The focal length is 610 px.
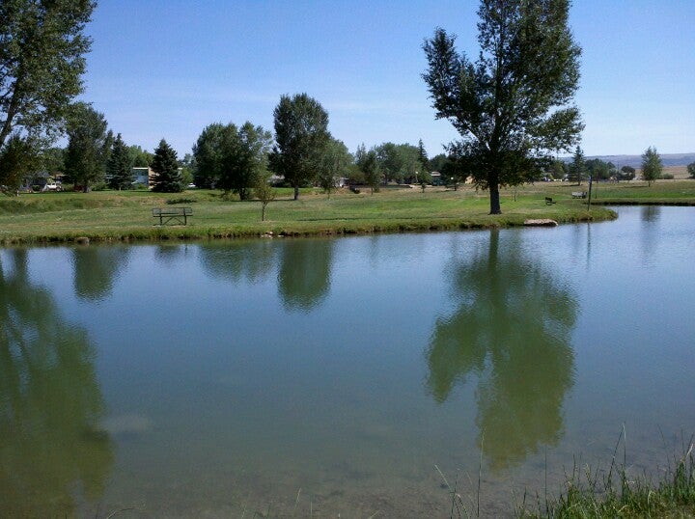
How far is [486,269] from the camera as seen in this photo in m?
19.4

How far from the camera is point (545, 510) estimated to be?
204 inches

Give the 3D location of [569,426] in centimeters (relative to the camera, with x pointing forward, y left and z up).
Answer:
(721, -261, -197)

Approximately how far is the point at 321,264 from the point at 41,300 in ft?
28.3

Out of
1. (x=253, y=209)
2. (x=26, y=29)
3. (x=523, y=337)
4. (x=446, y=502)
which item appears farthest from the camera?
(x=253, y=209)

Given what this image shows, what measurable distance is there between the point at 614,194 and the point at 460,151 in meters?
36.2

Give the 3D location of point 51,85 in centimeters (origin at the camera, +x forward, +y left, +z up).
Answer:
(2491, 1202, 708)

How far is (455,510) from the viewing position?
5.43 meters

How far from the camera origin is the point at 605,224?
35000 mm

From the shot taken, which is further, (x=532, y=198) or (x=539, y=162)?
(x=532, y=198)

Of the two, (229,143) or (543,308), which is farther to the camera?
(229,143)

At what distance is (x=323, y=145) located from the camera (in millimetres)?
66062

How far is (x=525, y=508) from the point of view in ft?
17.4

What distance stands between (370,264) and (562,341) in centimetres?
1010

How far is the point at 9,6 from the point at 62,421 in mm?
21677

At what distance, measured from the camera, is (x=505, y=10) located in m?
34.3

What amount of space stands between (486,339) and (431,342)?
110 cm

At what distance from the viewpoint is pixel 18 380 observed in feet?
30.8

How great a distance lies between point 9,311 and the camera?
14.6m

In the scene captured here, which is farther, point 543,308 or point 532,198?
point 532,198

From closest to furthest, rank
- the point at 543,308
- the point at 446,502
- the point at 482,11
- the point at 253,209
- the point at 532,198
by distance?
1. the point at 446,502
2. the point at 543,308
3. the point at 482,11
4. the point at 253,209
5. the point at 532,198

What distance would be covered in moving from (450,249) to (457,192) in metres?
44.5

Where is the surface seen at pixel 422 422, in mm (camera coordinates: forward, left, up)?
(7418, -905, -1967)
